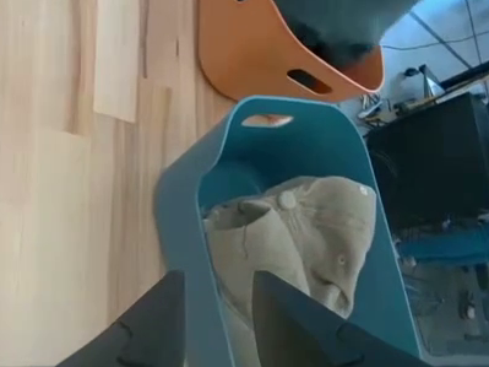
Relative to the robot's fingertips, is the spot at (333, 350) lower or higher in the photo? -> Lower
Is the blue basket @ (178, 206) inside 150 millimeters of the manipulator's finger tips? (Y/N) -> N
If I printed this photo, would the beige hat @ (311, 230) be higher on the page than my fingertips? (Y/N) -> Y
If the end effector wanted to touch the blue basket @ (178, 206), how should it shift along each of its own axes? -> Left: 17 millimeters, down: 46 millimeters, forward: 205 millimeters
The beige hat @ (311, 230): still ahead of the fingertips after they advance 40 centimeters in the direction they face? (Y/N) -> N
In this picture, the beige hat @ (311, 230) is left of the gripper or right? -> Right
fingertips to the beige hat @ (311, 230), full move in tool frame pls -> Right: 95 millimeters, down: 70 millimeters, forward: 215 millimeters
